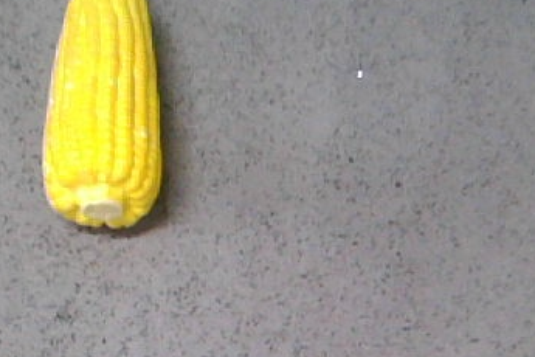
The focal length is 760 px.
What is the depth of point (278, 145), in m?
0.383
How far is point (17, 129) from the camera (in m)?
0.384
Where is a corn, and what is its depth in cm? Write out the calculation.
Location: (104, 107)
Endpoints: (50, 91), (157, 91)
Span in pixels = 157 − 50 = 107 px
True span ≈ 4.8 cm
Depth = focal length × true span ÷ span in pixels = 760 × 4.8 ÷ 107 = 34.1 cm
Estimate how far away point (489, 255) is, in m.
0.347
